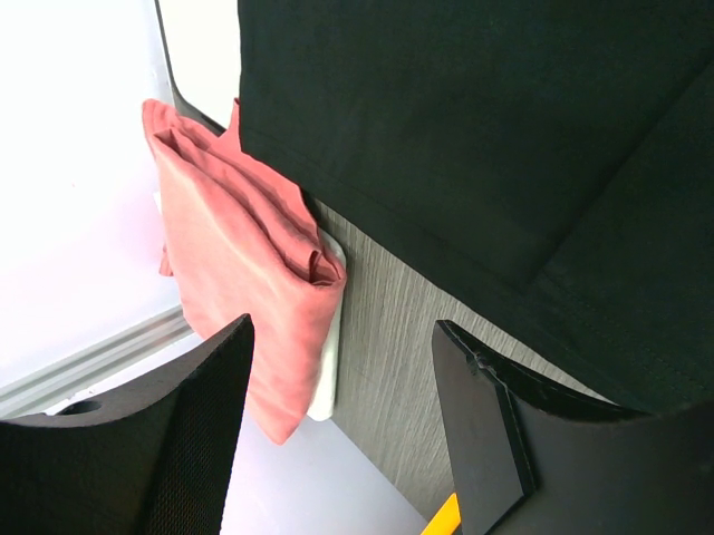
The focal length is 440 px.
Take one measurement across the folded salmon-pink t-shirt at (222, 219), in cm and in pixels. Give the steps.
Real size: about 27.0 cm
Opposite edges: (150, 99), (318, 379)
Apparent size = sqrt((318 - 150)^2 + (379 - 99)^2) = 327 px
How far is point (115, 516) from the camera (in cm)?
6.3
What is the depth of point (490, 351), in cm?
11.0
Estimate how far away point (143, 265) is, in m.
0.494
